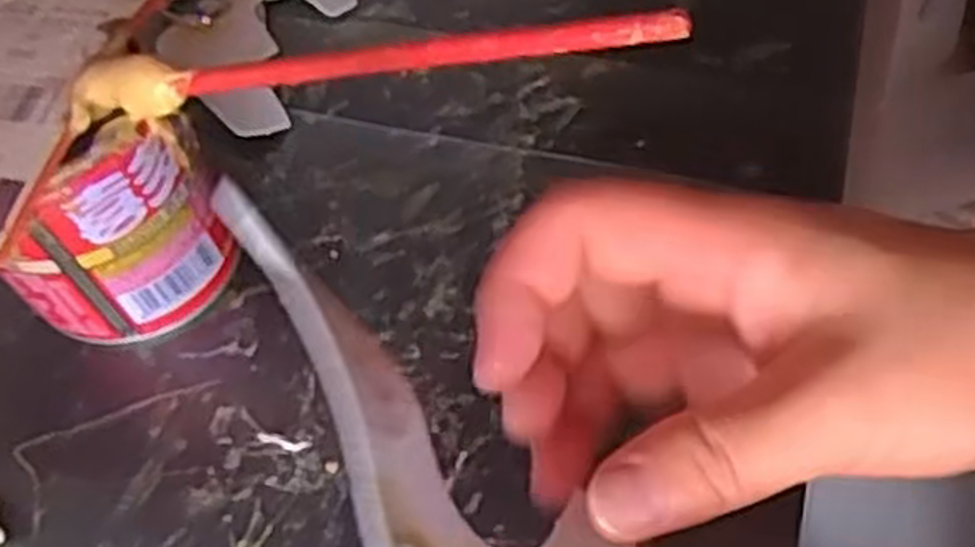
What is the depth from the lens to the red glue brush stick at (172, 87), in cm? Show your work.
Edge pixels: (73, 99), (682, 9)
Physical span across the line of sight ≈ 13.9 cm
Span in pixels = √((682 − 73)² + (99 − 9)²) = 616 px
Focal length ≈ 1080 px
Distance = focal length × physical span / span in pixels = 1080 × 13.9 / 616 = 24.4 cm
